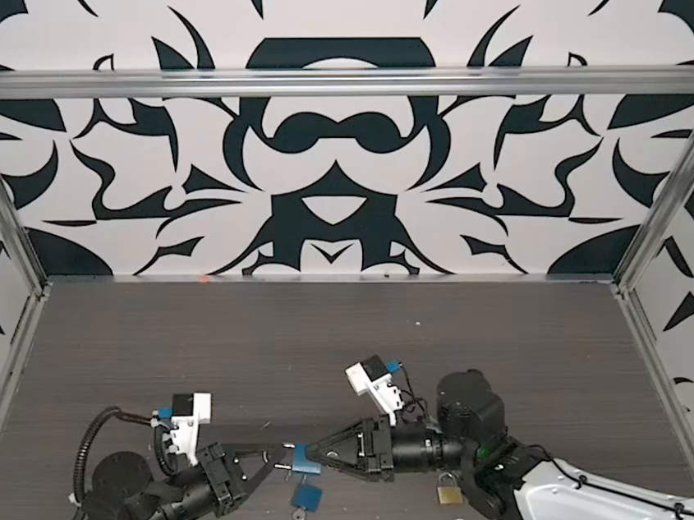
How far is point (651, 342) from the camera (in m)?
1.22
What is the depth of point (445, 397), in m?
0.66
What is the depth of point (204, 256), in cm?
123.9
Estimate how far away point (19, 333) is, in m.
1.23
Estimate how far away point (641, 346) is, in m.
1.20
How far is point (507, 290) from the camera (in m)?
1.26
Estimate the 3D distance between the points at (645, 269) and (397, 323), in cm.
51.7
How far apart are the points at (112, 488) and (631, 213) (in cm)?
105.7
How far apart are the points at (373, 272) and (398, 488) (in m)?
0.49
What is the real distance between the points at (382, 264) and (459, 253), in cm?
15.5
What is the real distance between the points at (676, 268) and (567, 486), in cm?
75.2
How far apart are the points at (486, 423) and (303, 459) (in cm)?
21.8
